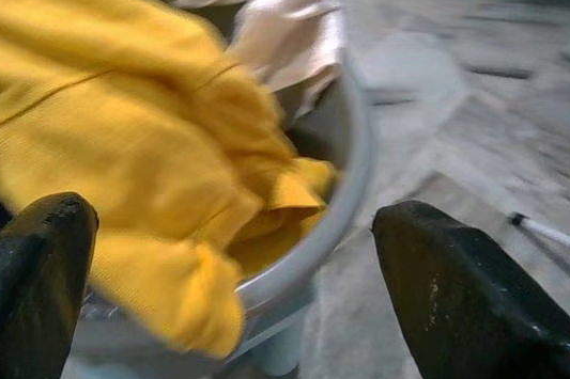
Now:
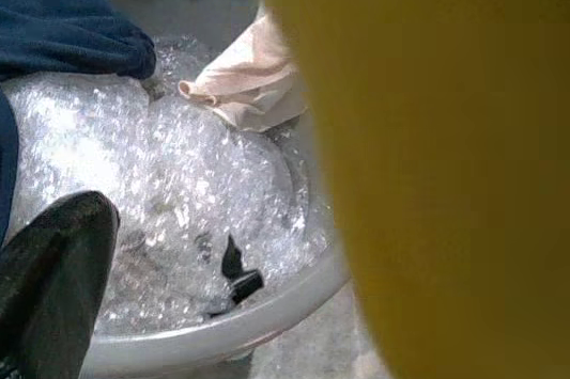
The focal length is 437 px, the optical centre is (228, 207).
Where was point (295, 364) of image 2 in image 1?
[343, 374]
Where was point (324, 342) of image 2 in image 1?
[369, 349]
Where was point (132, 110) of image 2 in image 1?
moved
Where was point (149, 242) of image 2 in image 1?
moved
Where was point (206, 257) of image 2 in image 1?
moved
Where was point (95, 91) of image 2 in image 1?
moved
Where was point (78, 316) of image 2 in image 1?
on the gripper
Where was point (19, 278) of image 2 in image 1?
on the gripper
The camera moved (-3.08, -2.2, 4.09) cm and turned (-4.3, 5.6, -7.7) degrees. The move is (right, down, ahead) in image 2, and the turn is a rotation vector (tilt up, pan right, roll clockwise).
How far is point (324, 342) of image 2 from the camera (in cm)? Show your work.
Match in image 1: (369, 349)
Lens distortion: small
Without the rotation = (369, 349) rotated by (4.3, -5.6, 7.7) degrees = (304, 325)
Shift in x = 304 − 324 = -20 px
Pixels from centre = 304 − 228 = 76 px
Depth = (focal length × move right − pixels from centre × move ahead) ÷ shift = (437 × (-3.08) − 76 × 4.09) ÷ (-20) = (-1345.96 − 310.84) ÷ (-20) = -1656.8 ÷ (-20) = 82.8 cm
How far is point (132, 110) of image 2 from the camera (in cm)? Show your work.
Match in image 1: it moved, so can't triangulate
Depth ≈ 20.3 cm
